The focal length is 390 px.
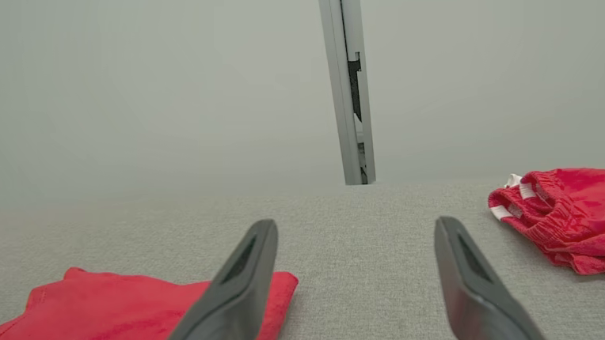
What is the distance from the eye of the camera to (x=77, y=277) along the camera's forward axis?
1.129 feet

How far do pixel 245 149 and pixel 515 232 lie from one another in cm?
58.5

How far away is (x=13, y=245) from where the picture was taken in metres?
0.529

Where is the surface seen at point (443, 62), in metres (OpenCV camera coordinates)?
(0.253, -0.194, 0.677)

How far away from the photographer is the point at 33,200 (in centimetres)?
96.6

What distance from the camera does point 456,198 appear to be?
41.1 cm

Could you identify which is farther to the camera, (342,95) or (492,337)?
(342,95)

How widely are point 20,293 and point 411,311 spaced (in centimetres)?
37.4

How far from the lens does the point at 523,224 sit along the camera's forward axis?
1.042 feet

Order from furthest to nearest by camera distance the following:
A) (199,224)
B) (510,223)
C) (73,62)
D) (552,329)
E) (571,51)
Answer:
(73,62) > (571,51) > (199,224) > (510,223) > (552,329)

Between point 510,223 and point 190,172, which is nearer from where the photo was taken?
point 510,223

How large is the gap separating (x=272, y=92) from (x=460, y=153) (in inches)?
15.18

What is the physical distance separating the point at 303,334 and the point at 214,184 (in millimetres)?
628

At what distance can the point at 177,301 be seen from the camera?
0.281 m

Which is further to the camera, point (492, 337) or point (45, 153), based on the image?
point (45, 153)

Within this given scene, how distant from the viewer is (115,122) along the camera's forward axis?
852mm

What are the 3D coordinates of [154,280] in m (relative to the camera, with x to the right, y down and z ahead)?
(-0.113, 0.085, 0.316)

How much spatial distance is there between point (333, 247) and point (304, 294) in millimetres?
63

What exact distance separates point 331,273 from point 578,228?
0.195 metres

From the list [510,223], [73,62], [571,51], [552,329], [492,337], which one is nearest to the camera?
[492,337]

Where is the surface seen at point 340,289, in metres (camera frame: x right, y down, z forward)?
(0.030, 0.094, 0.306)

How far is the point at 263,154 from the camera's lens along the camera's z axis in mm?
816

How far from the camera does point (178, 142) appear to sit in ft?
2.766
